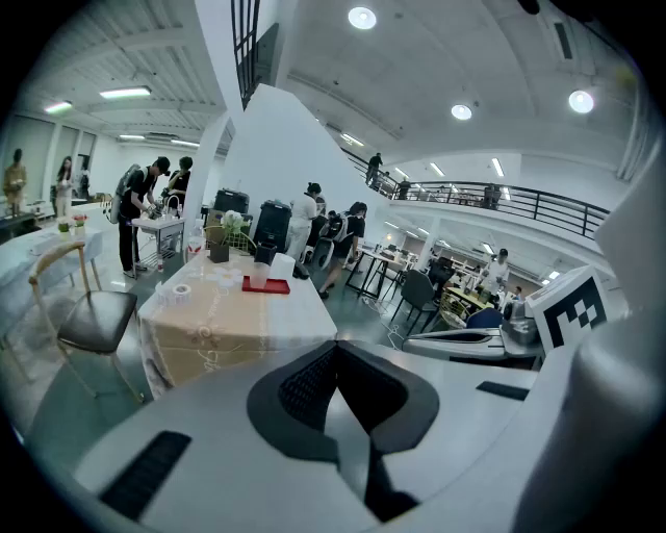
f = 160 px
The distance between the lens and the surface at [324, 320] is 0.55 m.
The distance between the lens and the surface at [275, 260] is 0.78 m.
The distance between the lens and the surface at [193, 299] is 0.40 m.
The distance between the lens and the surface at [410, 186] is 5.08 m.
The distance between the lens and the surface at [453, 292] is 1.86 m.
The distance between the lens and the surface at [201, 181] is 1.82 m.
